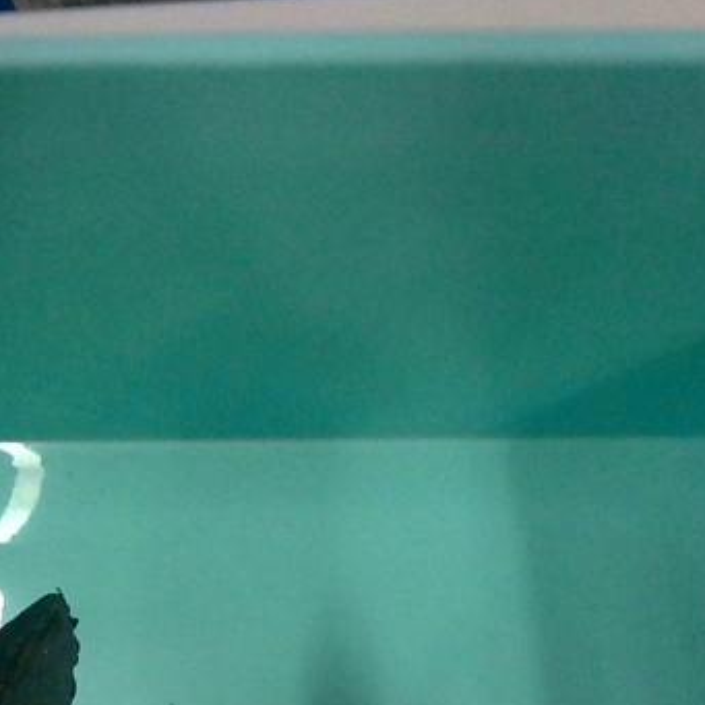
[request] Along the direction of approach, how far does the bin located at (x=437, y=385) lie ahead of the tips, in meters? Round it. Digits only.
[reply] 0.07
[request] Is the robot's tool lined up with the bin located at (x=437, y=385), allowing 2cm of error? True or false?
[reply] true
